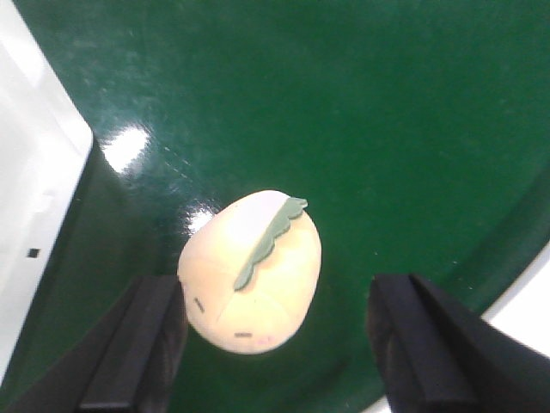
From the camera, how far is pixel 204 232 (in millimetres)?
244

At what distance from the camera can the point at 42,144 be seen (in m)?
0.287

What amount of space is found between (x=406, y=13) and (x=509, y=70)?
0.349 feet

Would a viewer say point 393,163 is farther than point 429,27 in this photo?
No

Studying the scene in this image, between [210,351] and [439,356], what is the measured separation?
0.689 feet

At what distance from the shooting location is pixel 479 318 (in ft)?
0.288

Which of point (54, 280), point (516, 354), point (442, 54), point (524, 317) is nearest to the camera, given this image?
point (516, 354)

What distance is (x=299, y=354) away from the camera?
10.54 inches

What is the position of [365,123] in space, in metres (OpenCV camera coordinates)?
(0.074, -0.058, 0.347)

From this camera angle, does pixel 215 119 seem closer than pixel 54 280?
No

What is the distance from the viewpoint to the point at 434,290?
98mm

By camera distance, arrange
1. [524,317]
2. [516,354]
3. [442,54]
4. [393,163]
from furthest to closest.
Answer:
[442,54] → [393,163] → [524,317] → [516,354]

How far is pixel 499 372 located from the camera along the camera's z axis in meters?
0.066

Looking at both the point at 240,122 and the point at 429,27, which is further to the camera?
the point at 429,27

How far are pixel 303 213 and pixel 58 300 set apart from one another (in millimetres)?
168

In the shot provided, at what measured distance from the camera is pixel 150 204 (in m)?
0.308

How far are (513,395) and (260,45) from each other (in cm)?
36.1

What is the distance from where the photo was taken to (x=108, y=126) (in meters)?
0.338

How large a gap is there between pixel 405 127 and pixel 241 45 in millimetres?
160

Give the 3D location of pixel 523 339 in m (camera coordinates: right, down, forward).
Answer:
(0.142, 0.082, 0.244)

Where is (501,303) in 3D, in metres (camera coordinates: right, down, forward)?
(0.137, 0.066, 0.260)

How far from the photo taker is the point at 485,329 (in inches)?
3.22

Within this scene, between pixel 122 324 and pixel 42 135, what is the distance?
0.234 m
